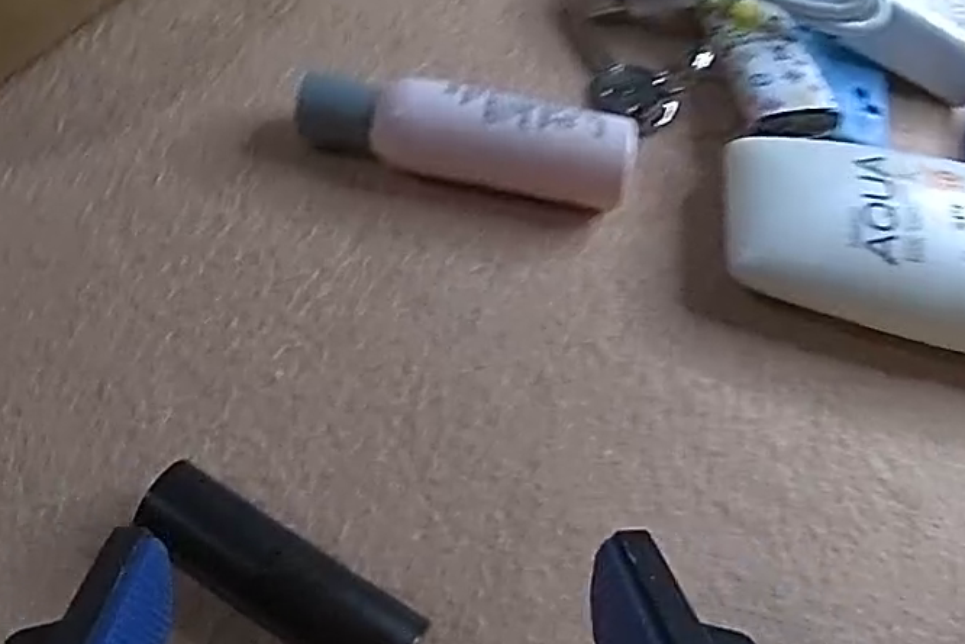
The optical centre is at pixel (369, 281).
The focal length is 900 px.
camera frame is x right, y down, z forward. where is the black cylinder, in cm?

(-1.5, 4.2, 13.9)

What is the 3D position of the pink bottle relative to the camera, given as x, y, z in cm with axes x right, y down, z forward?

(1.9, -3.6, 18.0)

